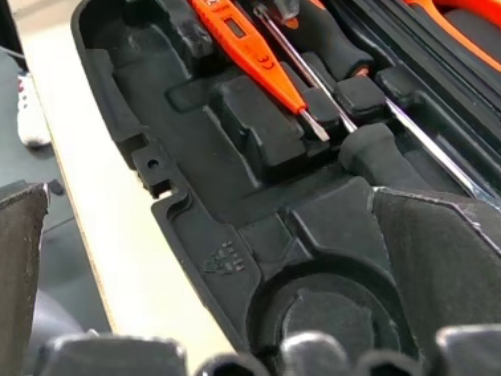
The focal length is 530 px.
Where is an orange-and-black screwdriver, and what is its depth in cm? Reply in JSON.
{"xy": [232, 29], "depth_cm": 25.3}
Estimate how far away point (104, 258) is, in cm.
21.9
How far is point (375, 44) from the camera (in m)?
0.248
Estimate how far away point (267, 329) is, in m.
0.181
